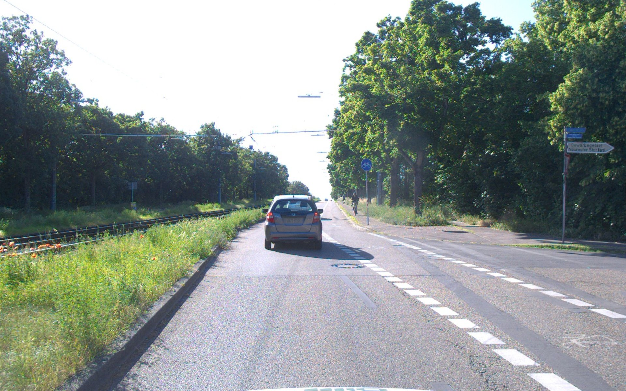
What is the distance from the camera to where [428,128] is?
86.4ft

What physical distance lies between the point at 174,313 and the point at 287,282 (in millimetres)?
2743

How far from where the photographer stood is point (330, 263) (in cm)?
1158

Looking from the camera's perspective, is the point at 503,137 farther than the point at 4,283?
Yes

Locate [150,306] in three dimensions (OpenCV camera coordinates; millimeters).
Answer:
(-2011, 1308, 6314)

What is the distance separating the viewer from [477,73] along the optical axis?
28676mm

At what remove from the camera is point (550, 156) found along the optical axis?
67.9ft

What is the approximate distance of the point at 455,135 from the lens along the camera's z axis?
3175cm

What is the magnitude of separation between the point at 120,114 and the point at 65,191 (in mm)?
10439

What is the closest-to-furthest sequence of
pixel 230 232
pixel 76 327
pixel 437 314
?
pixel 76 327
pixel 437 314
pixel 230 232

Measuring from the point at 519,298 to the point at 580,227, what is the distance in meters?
13.0

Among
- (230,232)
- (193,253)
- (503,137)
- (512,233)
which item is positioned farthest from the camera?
(503,137)

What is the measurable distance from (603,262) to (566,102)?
734 cm

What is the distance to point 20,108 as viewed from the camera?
36.7 m

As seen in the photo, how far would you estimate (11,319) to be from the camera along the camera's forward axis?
216 inches

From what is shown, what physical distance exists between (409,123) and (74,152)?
1571 inches

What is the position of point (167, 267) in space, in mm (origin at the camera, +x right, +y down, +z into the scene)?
(-2458, 1177, 8612)

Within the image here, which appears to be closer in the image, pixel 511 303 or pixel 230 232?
pixel 511 303

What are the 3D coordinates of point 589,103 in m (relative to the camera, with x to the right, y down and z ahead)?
(9.65, -3.00, 18.68)

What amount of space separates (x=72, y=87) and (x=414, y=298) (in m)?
46.2

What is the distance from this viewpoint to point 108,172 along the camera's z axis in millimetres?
67639

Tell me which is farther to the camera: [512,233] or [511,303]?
[512,233]

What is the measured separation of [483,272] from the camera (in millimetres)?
10487
